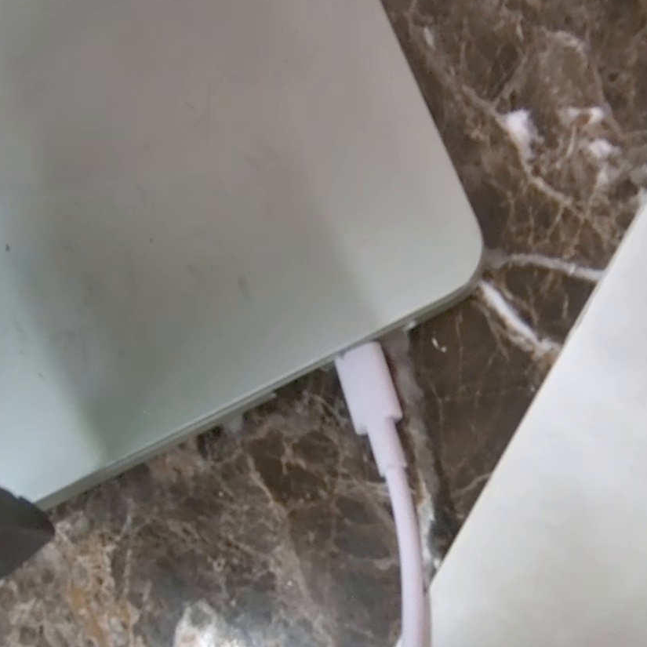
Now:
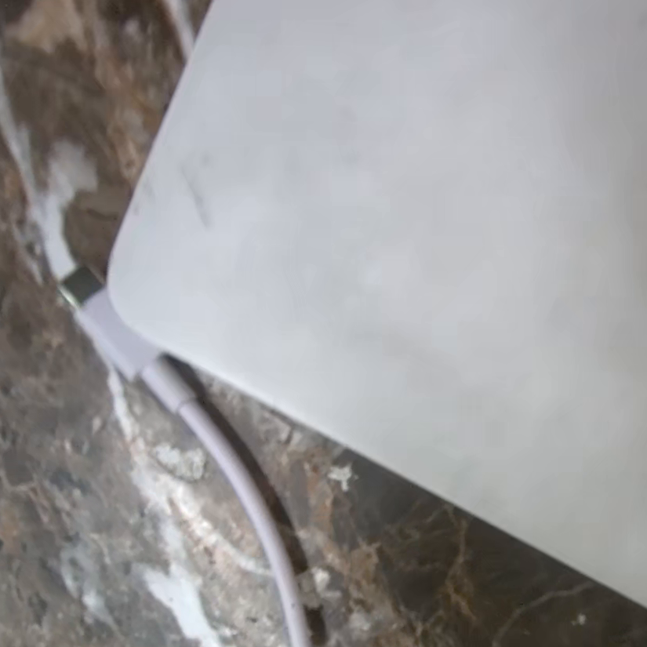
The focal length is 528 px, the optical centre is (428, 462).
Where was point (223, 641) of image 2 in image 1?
out of view
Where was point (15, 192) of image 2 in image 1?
out of view
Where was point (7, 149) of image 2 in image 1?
out of view
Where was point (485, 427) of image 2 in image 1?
out of view
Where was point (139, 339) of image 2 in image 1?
out of view
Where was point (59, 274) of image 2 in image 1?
out of view
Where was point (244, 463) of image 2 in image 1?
out of view
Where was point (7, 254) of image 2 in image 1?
out of view
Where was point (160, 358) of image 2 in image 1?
out of view
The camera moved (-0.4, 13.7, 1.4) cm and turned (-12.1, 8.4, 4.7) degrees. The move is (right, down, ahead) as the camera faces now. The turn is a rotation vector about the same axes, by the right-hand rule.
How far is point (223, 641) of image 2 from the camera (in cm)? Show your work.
Match in image 1: out of view, so can't triangulate
Depth: about 12.3 cm
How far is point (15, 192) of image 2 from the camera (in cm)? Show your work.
Match in image 1: out of view, so can't triangulate
Depth: about 11.1 cm
